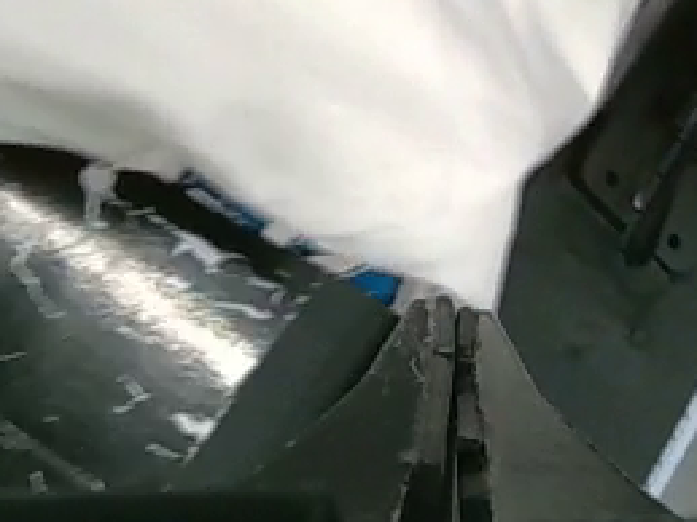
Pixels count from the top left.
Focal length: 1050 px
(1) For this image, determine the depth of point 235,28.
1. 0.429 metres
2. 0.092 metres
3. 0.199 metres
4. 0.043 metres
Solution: 3.
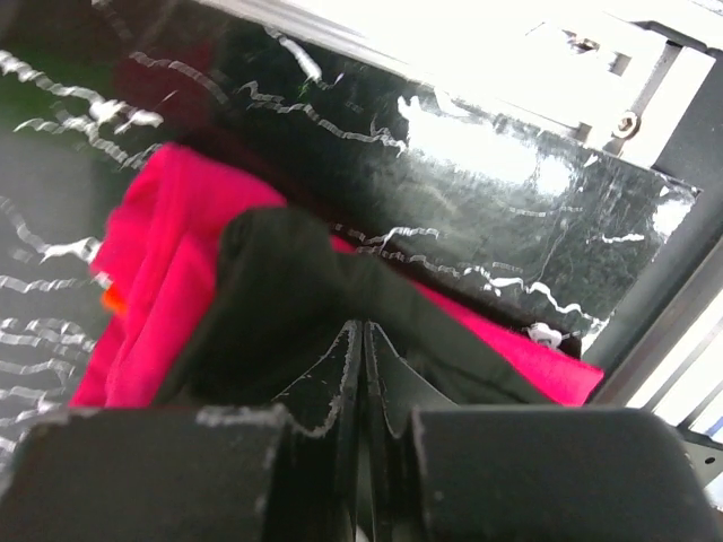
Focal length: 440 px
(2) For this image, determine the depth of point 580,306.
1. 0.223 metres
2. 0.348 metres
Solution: 1.
